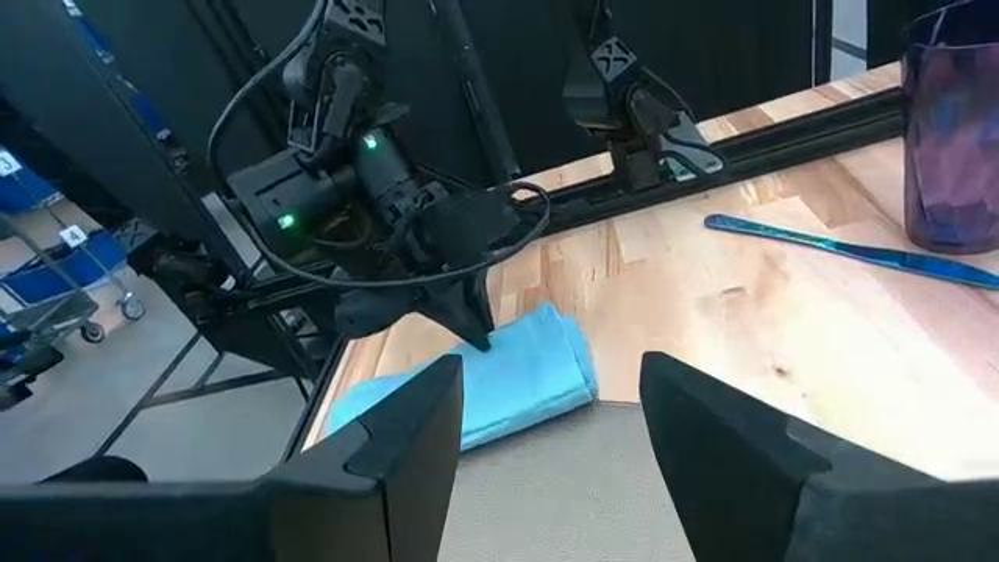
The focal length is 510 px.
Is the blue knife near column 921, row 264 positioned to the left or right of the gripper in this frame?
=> right
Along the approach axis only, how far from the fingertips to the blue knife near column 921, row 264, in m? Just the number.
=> 0.26
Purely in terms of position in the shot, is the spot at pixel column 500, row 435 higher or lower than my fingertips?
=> lower
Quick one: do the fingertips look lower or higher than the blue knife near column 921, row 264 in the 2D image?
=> lower
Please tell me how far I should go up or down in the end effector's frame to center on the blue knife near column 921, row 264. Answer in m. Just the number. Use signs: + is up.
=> -0.06
